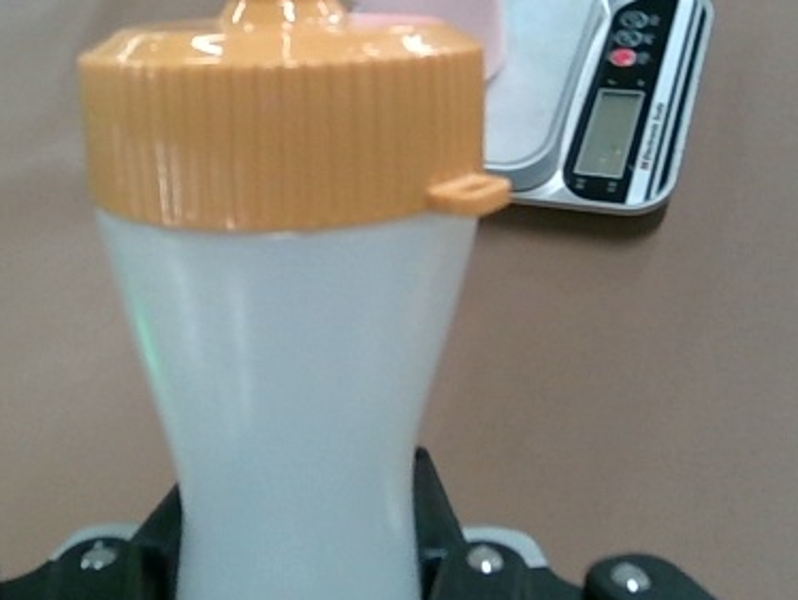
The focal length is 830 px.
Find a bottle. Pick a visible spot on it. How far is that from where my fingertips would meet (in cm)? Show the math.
Where the fingertips would meet: at (320, 492), depth ≈ 16.4 cm
Bottle: at (291, 186), depth ≈ 8.5 cm
Ahead = object depth - fingertip depth = 8.5 - 16.4 = -7.9 cm
Right of the fingertips ≈ 0.2 cm
Down from the fingertips ≈ -6.0 cm
Straight-line distance = √(ahead² + right² + down²) = √((-7.9)² + 0.2² + (-6.0)²) = 9.9 cm
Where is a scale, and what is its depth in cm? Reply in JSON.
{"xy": [594, 86], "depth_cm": 41.3}
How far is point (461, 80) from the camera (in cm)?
9.2
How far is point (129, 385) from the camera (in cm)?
41.8
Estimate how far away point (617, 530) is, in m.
0.301
